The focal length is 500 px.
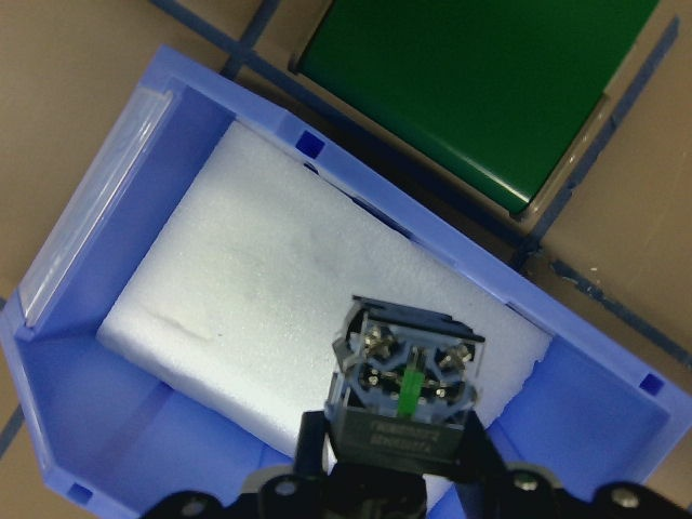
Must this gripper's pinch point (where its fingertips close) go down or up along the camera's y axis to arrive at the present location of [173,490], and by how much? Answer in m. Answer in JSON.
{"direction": "down", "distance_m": 0.061}

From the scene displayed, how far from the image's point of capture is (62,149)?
1.100 feet

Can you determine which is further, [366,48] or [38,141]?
[38,141]

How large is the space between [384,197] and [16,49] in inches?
11.04

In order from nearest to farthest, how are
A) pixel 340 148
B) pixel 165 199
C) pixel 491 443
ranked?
pixel 491 443
pixel 340 148
pixel 165 199

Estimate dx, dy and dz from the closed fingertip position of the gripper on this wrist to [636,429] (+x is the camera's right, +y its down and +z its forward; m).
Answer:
(0.129, 0.026, 0.086)

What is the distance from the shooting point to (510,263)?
0.36 meters

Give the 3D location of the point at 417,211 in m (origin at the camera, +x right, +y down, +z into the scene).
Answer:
(0.030, -0.022, 0.215)

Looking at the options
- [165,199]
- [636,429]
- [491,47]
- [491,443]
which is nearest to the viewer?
[491,443]

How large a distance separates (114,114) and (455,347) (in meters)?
0.30

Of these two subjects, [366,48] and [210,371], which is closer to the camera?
[366,48]

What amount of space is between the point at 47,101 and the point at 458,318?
308 mm

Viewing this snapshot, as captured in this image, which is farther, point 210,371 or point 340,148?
point 210,371

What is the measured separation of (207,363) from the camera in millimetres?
329

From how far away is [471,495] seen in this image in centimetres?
11.6

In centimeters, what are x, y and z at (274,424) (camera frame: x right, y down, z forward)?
(-5.0, 10.9, 33.6)

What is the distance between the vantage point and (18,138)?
0.33 meters

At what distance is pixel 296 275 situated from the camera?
0.32 meters

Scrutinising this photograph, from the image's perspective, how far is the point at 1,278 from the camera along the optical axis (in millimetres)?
345

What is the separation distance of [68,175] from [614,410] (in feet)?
1.19

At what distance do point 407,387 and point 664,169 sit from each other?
0.33 meters

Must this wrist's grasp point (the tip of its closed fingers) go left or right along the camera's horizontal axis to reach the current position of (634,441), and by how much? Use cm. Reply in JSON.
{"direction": "right", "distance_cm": 12.7}

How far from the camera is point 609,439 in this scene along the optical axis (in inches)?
10.11

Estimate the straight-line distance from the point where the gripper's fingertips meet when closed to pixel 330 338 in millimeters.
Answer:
170

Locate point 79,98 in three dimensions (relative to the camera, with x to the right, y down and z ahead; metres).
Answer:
(-0.178, -0.108, 0.331)

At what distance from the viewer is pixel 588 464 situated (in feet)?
0.85

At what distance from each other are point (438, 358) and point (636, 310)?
30.8cm
